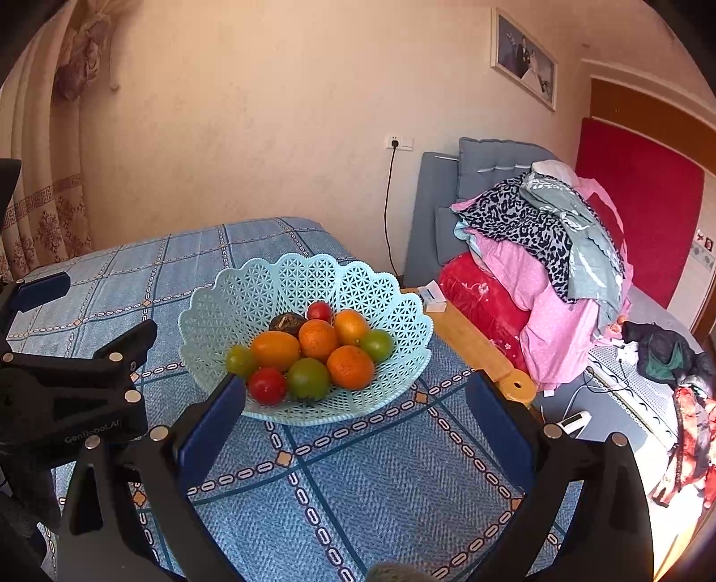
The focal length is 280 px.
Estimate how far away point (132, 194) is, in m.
0.83
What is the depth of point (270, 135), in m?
1.01
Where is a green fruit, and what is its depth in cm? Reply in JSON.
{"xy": [309, 378], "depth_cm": 19.9}
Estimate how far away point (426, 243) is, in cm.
153.6
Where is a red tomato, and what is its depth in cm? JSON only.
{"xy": [267, 383], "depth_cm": 18.9}
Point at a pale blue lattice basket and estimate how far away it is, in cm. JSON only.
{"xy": [227, 314], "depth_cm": 25.7}
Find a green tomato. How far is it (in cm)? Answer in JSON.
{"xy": [242, 362], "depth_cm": 19.7}
